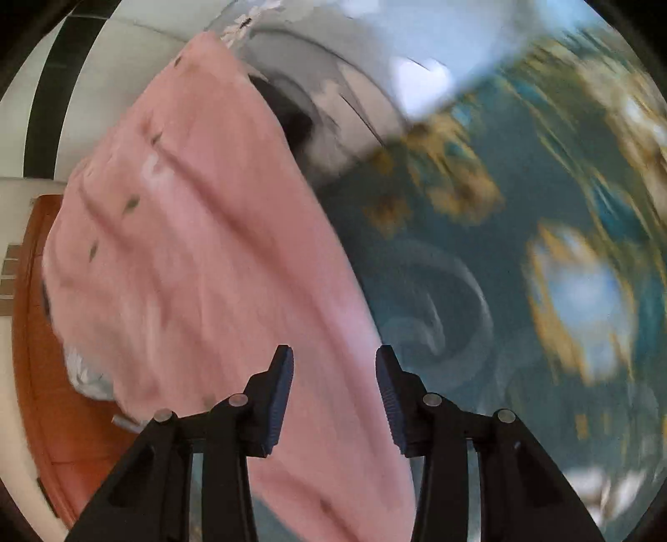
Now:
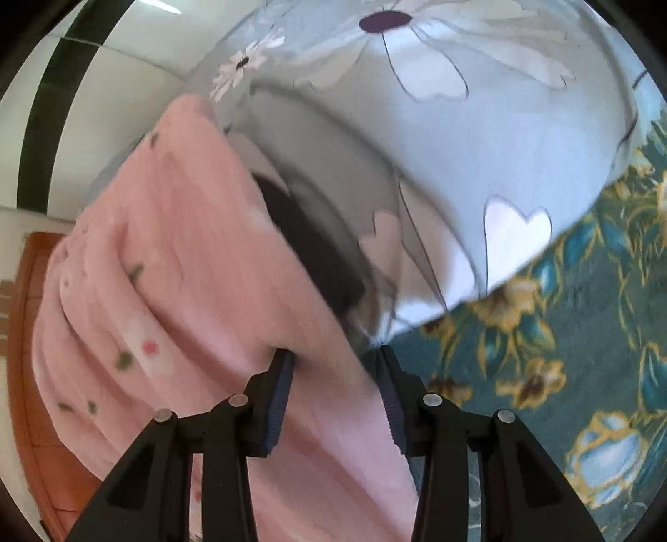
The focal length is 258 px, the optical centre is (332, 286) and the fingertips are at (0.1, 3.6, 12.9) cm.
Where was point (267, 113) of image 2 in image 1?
[263, 46]
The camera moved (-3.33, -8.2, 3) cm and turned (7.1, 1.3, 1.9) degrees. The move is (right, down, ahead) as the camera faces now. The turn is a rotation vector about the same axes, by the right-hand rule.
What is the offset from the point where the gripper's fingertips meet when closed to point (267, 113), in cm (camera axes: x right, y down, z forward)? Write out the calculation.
In image 1: (263, 46)
Lens distortion: too large to triangulate
Estimated depth ≈ 14.6 cm
Right of the camera ≈ -4.5 cm
Down from the camera ≈ -12.1 cm
Offset = (right, down, depth) - fingertips = (-4.5, -12.1, 14.6) - (0.1, 3.6, 12.9) = (-4.6, -15.7, 1.7) cm
Would closing now pinch that exact spot? no
